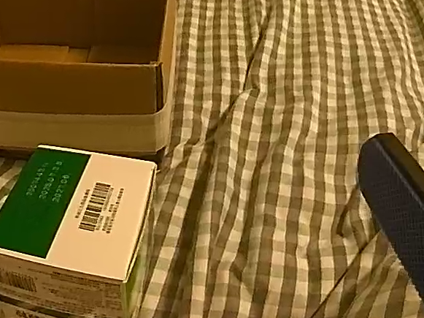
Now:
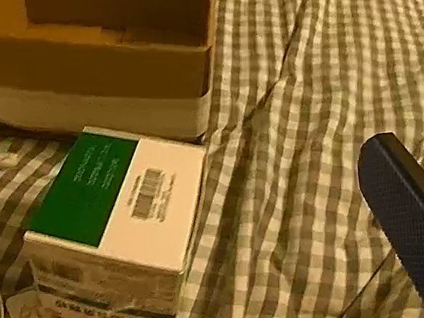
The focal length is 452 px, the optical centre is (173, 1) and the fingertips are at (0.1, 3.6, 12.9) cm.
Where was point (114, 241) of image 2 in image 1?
[62, 252]
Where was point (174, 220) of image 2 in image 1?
[119, 231]
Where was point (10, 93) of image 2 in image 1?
out of view
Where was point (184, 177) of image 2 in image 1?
[132, 190]
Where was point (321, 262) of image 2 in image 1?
[282, 272]
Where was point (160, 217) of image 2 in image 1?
[107, 229]
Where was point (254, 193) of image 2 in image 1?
[212, 205]
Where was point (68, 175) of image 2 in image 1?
[21, 190]
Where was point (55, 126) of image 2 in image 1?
[16, 145]
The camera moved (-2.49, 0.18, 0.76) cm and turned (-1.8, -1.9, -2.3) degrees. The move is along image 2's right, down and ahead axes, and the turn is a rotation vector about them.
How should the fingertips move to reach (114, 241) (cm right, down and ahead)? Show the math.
Same point in image 1: (62, 252)
Lens distortion: too large to triangulate
Depth ≈ 18.6 cm
Right of the camera ≈ -2.7 cm
Down from the camera ≈ 11.1 cm
Offset = (right, down, depth) - fingertips = (-2.7, 11.1, 18.6) - (0.1, 3.6, 12.9) = (-2.8, 7.5, 5.7) cm
Would closing now pinch that exact spot? no
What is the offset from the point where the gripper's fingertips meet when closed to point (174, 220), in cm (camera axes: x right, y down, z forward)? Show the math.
Same point in image 1: (119, 231)
Lens distortion: too large to triangulate
Depth ≈ 20.1 cm
Right of the camera ≈ 0.0 cm
Down from the camera ≈ 10.6 cm
Offset = (right, down, depth) - fingertips = (0.0, 10.6, 20.1) - (0.1, 3.6, 12.9) = (-0.1, 7.0, 7.2) cm
Would closing now pinch that exact spot? no
